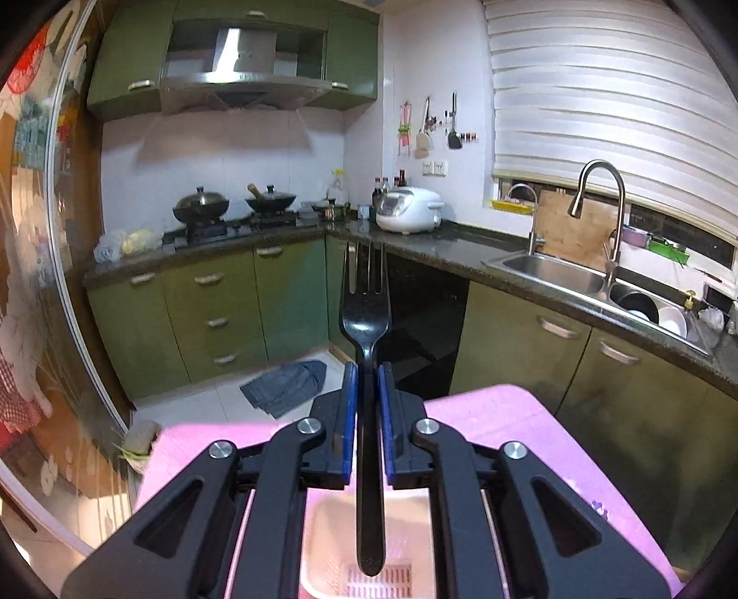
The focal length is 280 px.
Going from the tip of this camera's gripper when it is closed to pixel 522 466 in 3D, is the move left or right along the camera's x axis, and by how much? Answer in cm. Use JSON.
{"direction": "right", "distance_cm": 4.2}

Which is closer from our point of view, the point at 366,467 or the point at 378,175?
the point at 366,467

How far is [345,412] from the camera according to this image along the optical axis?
88 millimetres

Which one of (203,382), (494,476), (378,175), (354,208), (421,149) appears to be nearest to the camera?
(494,476)

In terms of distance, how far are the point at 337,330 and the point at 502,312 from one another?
41.30 inches

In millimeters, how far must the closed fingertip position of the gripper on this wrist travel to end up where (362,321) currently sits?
28

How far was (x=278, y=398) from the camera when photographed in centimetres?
135.3

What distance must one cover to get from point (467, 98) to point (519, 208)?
66.4 centimetres

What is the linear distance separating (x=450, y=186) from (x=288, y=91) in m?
1.06

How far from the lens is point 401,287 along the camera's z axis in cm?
110.2

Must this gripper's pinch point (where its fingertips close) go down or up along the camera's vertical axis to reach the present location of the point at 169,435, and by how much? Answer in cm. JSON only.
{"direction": "down", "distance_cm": 15.5}

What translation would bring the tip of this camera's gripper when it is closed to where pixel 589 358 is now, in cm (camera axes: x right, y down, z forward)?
(56.8, 10.7, 41.6)

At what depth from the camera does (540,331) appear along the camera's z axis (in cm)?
66.2

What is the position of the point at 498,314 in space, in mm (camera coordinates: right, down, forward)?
(386, 35, 767)

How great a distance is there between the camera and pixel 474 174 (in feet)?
4.21

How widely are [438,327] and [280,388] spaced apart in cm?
91.7

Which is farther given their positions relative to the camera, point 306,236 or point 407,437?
point 306,236

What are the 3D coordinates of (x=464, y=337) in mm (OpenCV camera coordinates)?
(324, 114, 891)

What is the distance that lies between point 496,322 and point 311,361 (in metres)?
1.18

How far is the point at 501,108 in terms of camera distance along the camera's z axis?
1.08 m

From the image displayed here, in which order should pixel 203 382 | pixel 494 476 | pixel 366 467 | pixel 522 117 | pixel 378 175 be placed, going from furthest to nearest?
1. pixel 378 175
2. pixel 203 382
3. pixel 522 117
4. pixel 366 467
5. pixel 494 476

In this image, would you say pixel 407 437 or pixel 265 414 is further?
pixel 265 414

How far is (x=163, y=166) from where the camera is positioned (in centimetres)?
123.6

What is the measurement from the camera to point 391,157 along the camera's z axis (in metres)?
1.65

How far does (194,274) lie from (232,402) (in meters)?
0.67

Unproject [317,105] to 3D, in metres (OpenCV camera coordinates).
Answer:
(-0.339, -1.383, 1.617)

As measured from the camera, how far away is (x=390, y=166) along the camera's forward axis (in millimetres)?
1670
